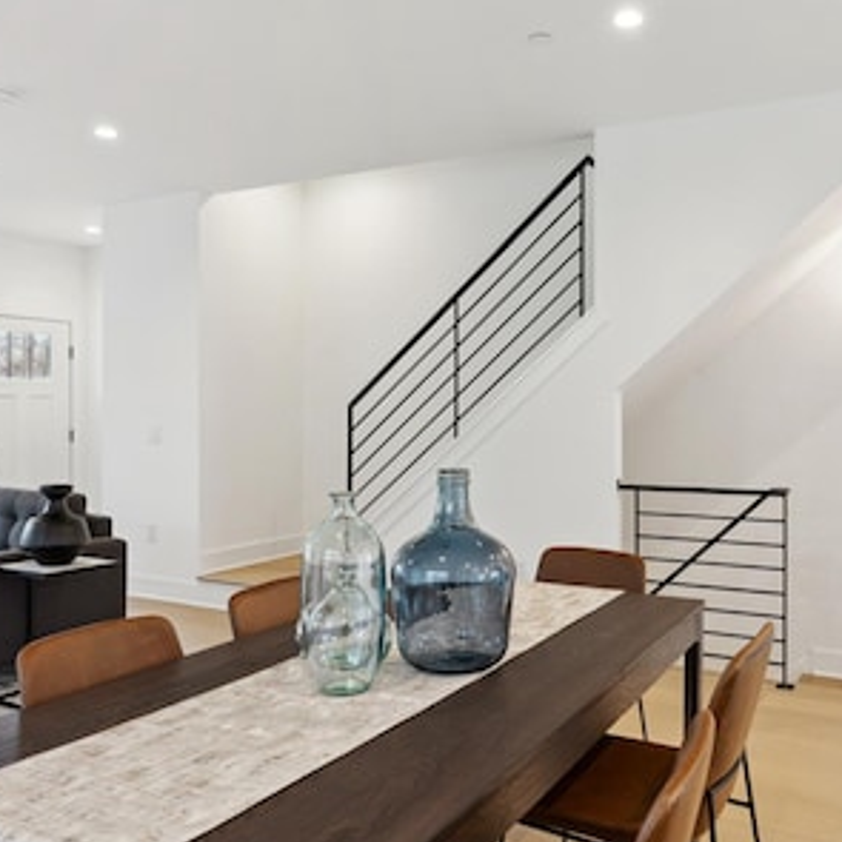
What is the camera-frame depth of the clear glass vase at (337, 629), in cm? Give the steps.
Edge pixels: (349, 564), (337, 696)
Actual span across the line of sight ≈ 24.9 cm
Span in pixels = √((349 - 337)² + (696 - 564)²) = 133 px
Focal length ≈ 850 px
Distance = focal length × actual span / span in pixels = 850 × 24.9 / 133 = 159.1 cm
